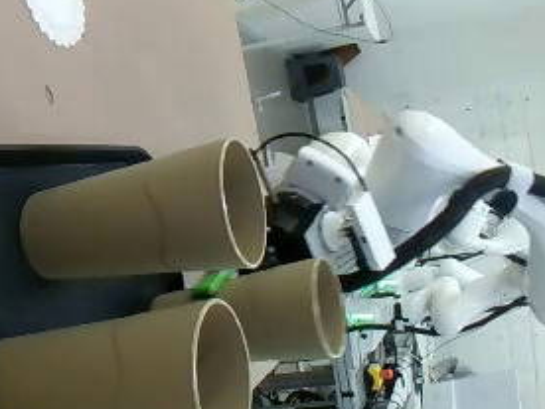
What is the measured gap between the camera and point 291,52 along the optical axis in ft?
12.120

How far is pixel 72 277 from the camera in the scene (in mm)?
491

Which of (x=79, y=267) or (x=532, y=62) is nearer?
(x=79, y=267)

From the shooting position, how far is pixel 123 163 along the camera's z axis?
649mm

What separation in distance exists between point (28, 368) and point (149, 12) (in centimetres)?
49.7

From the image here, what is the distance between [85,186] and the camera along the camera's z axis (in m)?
0.469

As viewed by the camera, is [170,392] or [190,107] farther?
[190,107]

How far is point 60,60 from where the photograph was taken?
572 mm

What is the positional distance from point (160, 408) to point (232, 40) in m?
0.821

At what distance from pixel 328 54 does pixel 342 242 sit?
312.3cm

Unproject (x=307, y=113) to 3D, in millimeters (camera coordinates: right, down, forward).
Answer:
(180, -463, 3631)

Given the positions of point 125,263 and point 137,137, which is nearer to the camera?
point 125,263

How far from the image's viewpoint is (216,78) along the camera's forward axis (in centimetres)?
97.9

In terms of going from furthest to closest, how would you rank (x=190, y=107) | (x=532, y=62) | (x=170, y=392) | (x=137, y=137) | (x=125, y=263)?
(x=532, y=62) → (x=190, y=107) → (x=137, y=137) → (x=125, y=263) → (x=170, y=392)

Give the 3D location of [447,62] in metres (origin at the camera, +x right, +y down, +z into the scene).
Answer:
(0.969, -0.785, 3.830)

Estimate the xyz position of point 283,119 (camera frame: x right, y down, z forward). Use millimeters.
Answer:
(60, -435, 3647)

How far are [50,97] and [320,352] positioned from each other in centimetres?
29.6

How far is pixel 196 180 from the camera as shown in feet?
1.424

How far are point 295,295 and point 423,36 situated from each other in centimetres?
357.1

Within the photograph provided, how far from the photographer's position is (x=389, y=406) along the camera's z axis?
150.72 inches

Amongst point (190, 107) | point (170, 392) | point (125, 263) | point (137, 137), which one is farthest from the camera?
point (190, 107)

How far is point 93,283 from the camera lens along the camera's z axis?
576mm

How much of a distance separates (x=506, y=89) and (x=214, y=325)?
3.667 metres
